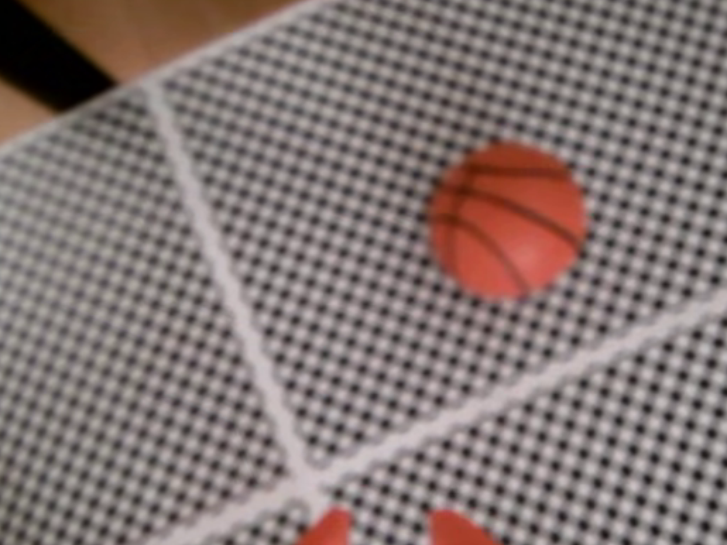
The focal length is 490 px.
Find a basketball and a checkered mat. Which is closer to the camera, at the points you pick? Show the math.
Basketball: at (508, 219), depth ≈ 16.8 cm
Checkered mat: at (175, 339), depth ≈ 22.0 cm
Depths: 16.8 < 22.0
Closer: basketball
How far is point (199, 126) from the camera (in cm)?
22.8
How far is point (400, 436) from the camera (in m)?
0.21
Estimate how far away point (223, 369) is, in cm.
21.9
